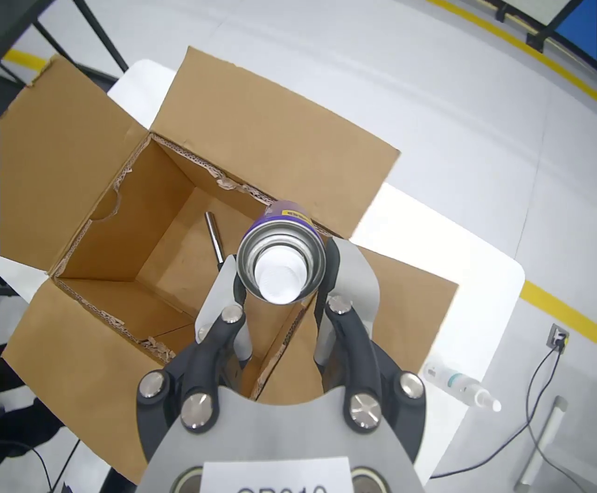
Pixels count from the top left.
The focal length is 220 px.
(1) How far away does the open cardboard box seen at (117, 225) sit from the point where this was shot?
Solution: 33 centimeters.
(2) Tell me the distance from the viewpoint to pixel (439, 157).
Solution: 113 centimeters.
(3) What distance separates pixel (200, 130) from the camera?
Solution: 29 centimeters.
(4) Measured from the camera, is pixel (193, 69) farther than pixel (410, 83)? True or false?
Solution: False.
(5) Pixel (68, 395) — depth?
Solution: 23 centimeters.
(6) camera to pixel (60, 278) distance pls
Solution: 28 centimeters.
